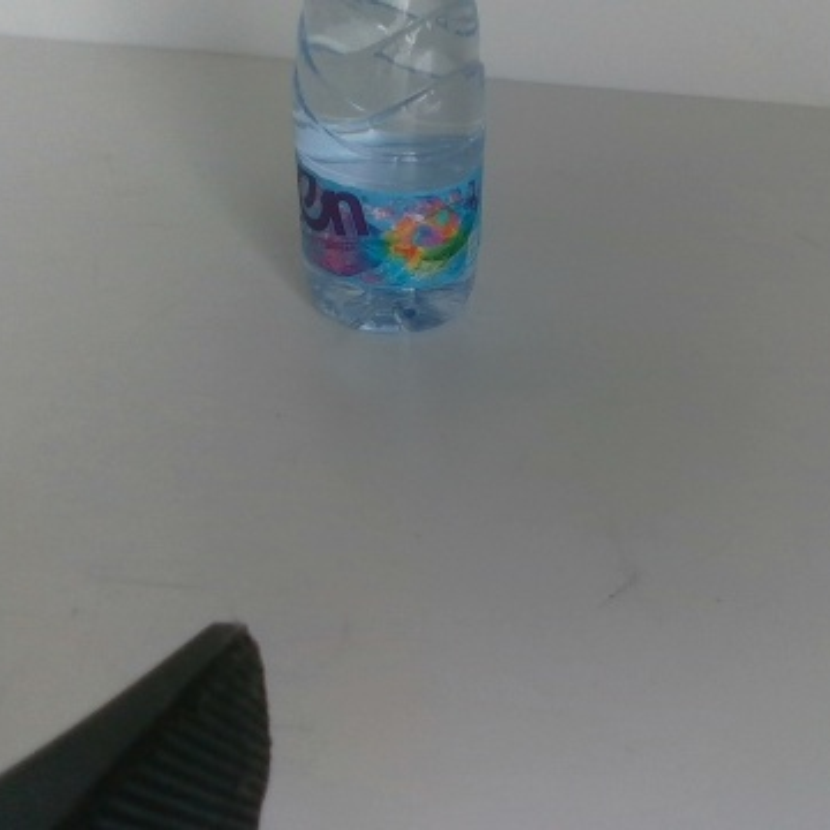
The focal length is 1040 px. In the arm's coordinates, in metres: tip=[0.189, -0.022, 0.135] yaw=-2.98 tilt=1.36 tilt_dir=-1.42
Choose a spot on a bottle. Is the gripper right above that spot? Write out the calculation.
Bottle: pixel (390, 187)
Where the gripper would land: below the image
Gap right in the image ≈ -0.052 m
Gap up in the image ≈ 0.243 m
Image right, in the arm's axes = (cos(yaw), sin(yaw)) = (cos(-2.98), sin(-2.98)) = (-0.987, -0.161)
Image up, in the arm's axes = (-sin(yaw), cos(yaw)) = (0.161, -0.987)
Move = gap right · image right + gap up · image up = -0.052 · (-0.987, -0.161) + 0.243 · (0.161, -0.987) = (0.090, -0.231) m
Target = tip + move = (0.189, -0.022) + (0.090, -0.231) = (0.279, -0.253) m
Distance to move = √(0.090² + (-0.231)²) = 0.248 m
Lined up (within 0.02 m)? 0.248 ≥ 0.02, so no
